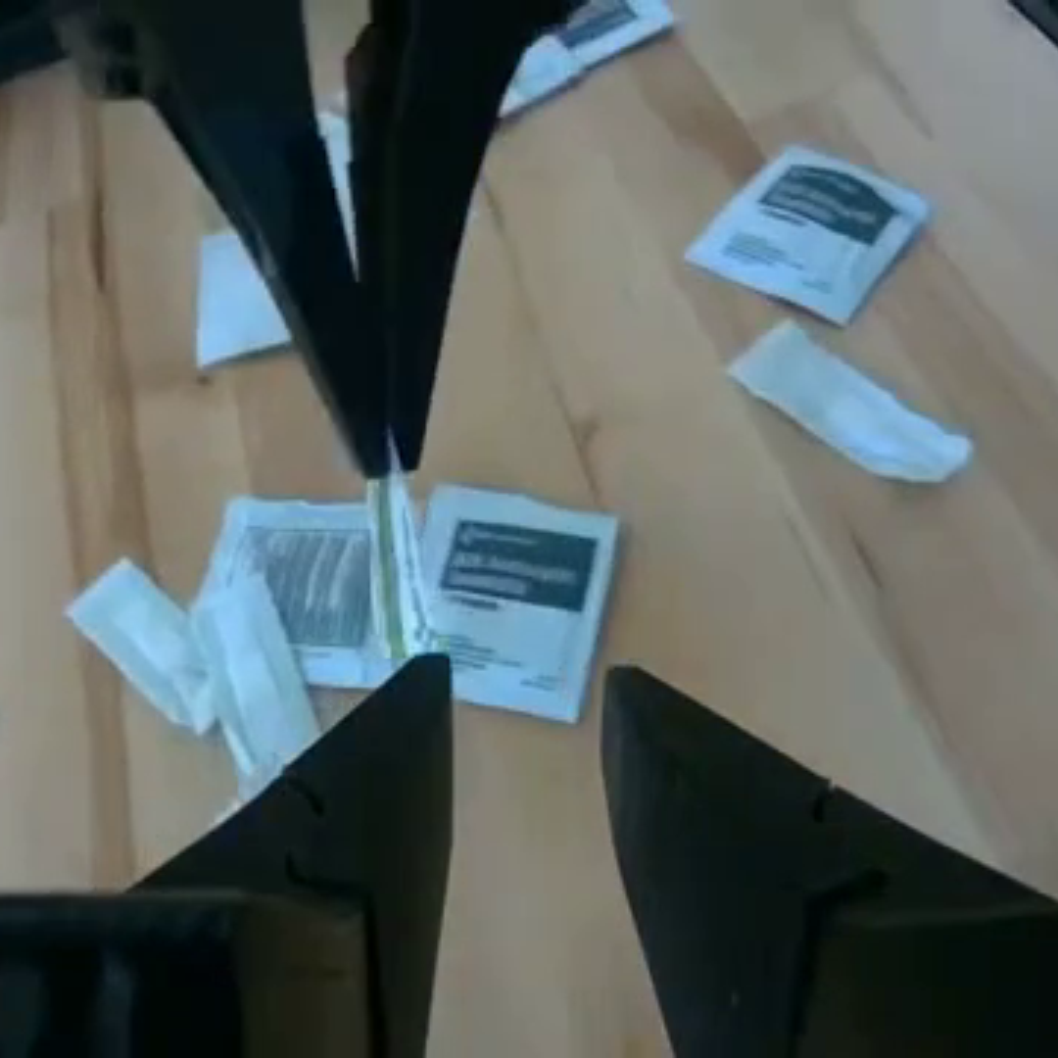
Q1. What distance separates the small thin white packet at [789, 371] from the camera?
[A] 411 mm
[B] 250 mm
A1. [B]

